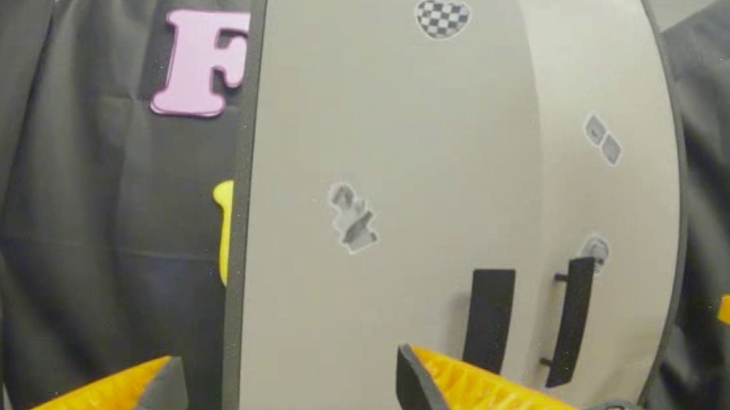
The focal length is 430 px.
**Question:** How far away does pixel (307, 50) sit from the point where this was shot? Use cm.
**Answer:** 36.1 centimetres

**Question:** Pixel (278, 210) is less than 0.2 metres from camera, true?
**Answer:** no

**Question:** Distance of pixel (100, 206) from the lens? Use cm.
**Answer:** 76.4 centimetres

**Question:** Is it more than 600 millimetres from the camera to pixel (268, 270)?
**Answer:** no

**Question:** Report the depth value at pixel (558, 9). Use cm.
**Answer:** 43.7 centimetres

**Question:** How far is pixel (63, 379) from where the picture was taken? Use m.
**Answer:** 0.678 metres

